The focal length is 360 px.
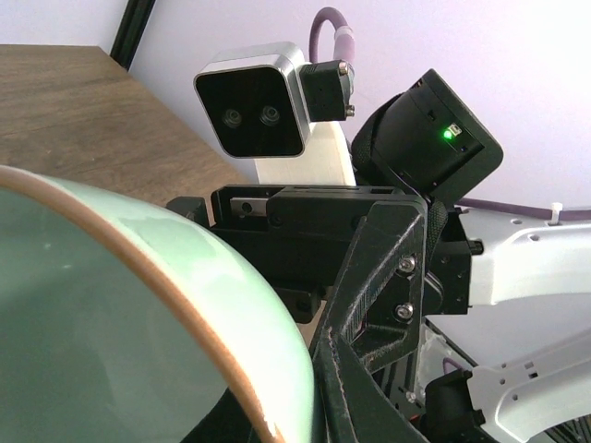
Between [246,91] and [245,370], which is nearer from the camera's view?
[245,370]

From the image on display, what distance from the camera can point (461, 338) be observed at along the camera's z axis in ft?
2.37

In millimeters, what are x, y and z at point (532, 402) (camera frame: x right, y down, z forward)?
(217, 166, 333)

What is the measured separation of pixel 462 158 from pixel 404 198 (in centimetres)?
8.5

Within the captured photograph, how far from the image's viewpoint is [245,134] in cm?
16.4

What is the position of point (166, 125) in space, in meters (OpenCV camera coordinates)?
(-0.231, -0.172, 0.627)

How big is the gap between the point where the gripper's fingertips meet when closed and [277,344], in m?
0.03

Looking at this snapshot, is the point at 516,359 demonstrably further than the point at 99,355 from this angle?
Yes

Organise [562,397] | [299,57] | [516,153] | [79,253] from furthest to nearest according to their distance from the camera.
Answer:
1. [516,153]
2. [562,397]
3. [299,57]
4. [79,253]

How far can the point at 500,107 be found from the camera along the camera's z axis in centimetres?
54.6

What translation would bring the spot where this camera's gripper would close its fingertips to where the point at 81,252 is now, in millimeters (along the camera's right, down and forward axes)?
(-64, -27, 10)

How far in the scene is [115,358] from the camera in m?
0.12

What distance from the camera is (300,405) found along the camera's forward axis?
6.4cm

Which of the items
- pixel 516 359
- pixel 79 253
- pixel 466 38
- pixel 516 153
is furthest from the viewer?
pixel 516 153

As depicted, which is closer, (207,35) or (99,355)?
(99,355)

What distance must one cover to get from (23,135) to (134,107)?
7.86 inches

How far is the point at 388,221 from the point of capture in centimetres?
13.5

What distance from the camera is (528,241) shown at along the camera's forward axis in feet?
0.79

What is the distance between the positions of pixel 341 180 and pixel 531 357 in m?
0.32

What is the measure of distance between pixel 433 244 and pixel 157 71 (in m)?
0.69

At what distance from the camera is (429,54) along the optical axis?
0.55 metres

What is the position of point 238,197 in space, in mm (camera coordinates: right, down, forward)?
(-32, -14, 191)

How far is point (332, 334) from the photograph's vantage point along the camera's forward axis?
9.1cm

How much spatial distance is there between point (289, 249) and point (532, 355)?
1.068ft

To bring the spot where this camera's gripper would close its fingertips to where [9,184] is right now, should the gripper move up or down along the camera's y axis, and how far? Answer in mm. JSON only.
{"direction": "up", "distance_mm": 41}

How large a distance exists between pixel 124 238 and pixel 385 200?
0.11m

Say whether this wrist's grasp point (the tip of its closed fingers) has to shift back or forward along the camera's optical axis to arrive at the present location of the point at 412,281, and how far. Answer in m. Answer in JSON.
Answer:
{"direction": "forward", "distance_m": 0.047}
